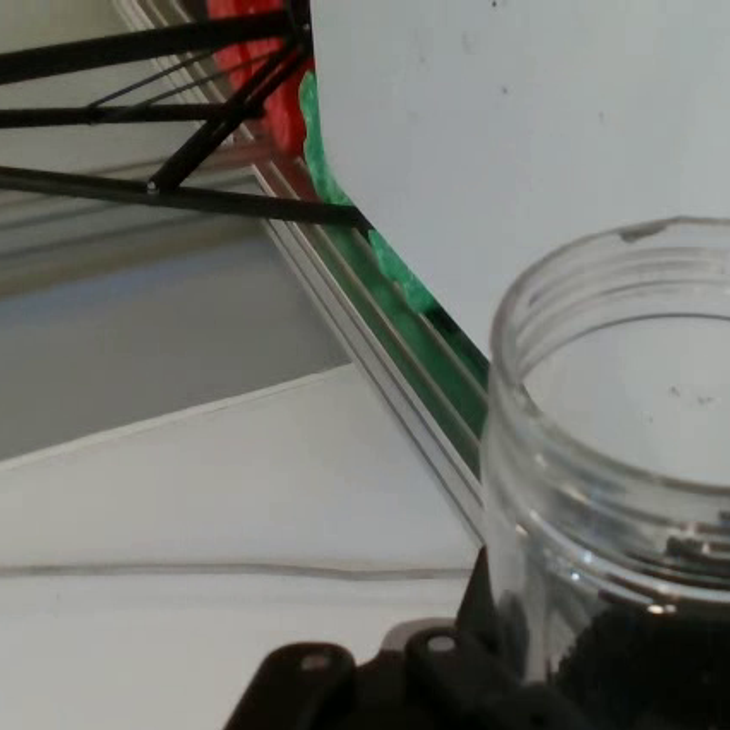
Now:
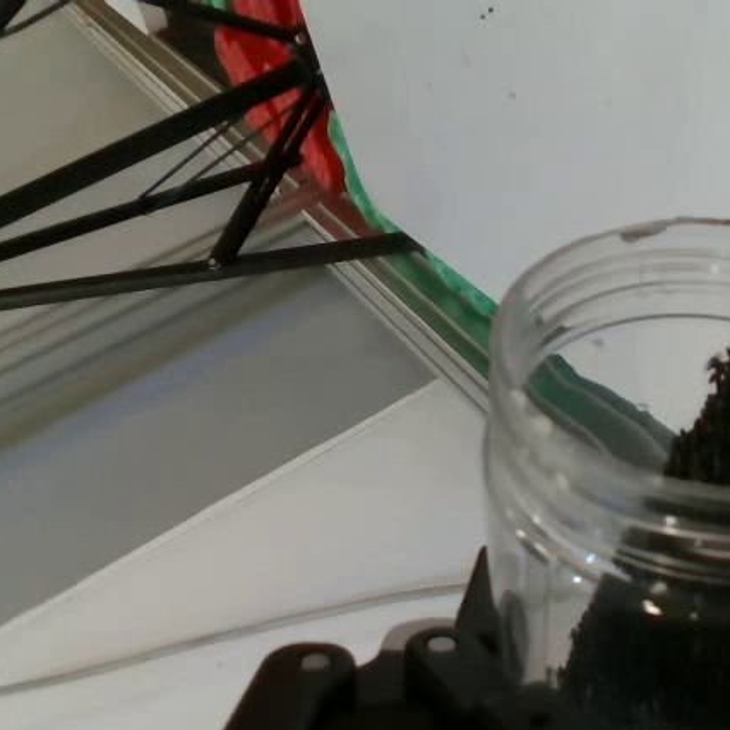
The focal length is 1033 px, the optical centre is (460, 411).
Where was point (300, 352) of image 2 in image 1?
[217, 303]
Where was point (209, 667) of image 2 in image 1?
[49, 598]
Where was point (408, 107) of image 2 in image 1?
[393, 79]
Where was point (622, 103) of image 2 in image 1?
[614, 120]
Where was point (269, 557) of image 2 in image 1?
[138, 501]
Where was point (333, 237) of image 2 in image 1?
[279, 196]
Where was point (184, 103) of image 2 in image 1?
[151, 24]
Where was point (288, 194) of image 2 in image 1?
[241, 144]
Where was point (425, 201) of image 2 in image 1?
[386, 178]
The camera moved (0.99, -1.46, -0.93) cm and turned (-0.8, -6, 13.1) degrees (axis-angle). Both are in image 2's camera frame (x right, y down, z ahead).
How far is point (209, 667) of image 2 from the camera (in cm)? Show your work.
Same point in image 1: (49, 598)
Lens distortion: small
Corrected for the turn = (49, 598) rotated by (0.8, 6, -13.1) degrees = (219, 650)
Parallax in y = 650 − 667 = -17 px
Pixels from centre = 650 − 411 = 239 px
Depth = (focal length × move down − pixels from centre × move ahead) / parallax = (1033 × (-1.46) − 239 × (-0.93)) / (-17) = (-1508.18 − (-222.27)) / (-17) = -1285.91 / (-17) = 75.6 cm
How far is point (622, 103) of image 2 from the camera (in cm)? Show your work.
Same point in image 1: (614, 120)
Lens distortion: small
Corrected for the turn = (614, 120) rotated by (0.8, 6, -13.1) degrees = (653, 59)
Parallax in y = 59 − 103 = -44 px
Pixels from centre = 59 − 411 = -352 px
Depth = (focal length × move down − pixels from centre × move ahead) / parallax = (1033 × (-1.46) − (-352) × (-0.93)) / (-44) = (-1508.18 − 327.36) / (-44) = -1835.54 / (-44) = 41.7 cm
